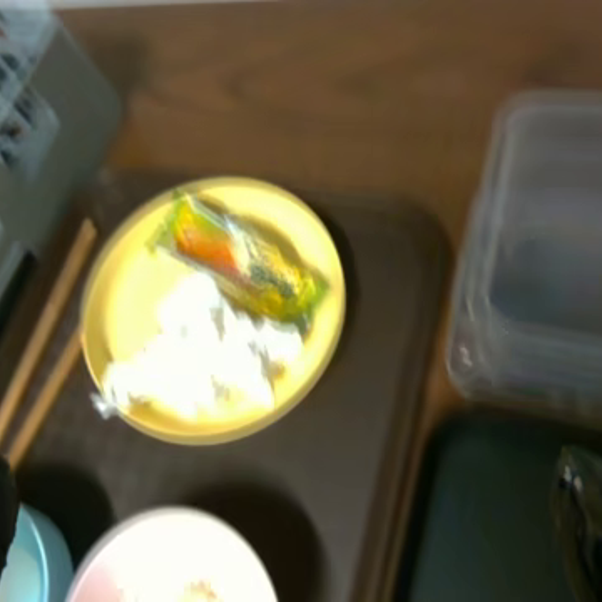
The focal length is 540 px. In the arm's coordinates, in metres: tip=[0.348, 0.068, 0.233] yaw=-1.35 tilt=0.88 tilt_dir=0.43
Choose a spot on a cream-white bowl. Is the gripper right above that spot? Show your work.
Cream-white bowl: at (171, 549)
Spot straight below the gripper: (377, 531)
Offset right in the image: about -0.111 m
Offset up in the image: about -0.011 m
Image right, in the arm's axes = (cos(yaw), sin(yaw)) = (cos(-1.35), sin(-1.35)) = (0.219, -0.976)
Image up, in the arm's axes = (-sin(yaw), cos(yaw)) = (0.976, 0.219)
Move = offset right * image right + offset up * image up = -0.111 * (0.219, -0.976) + (-0.011) * (0.976, 0.219) = (-0.035, 0.106) m
Target = tip + move = (0.348, 0.068) + (-0.035, 0.106) = (0.313, 0.174) m
Distance to move = sqrt((-0.035)^2 + 0.106^2) = 0.112 m
Lined up (within 0.02 m)? 0.112 >= 0.02, so no
